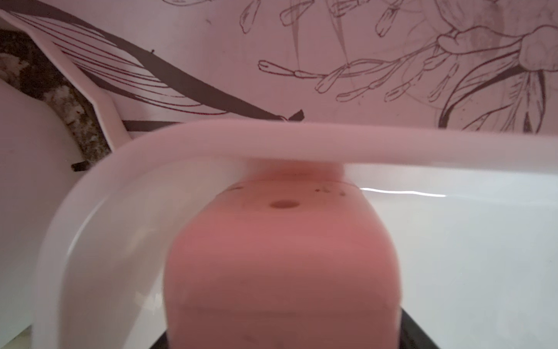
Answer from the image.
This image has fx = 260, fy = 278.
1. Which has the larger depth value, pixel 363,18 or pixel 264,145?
pixel 363,18
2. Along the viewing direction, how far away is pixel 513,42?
around 4.3 inches
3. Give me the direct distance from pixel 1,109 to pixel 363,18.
around 6.2 inches
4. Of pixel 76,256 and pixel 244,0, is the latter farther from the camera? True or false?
true
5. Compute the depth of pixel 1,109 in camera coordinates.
around 4.4 inches
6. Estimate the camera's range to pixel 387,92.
around 4.7 inches
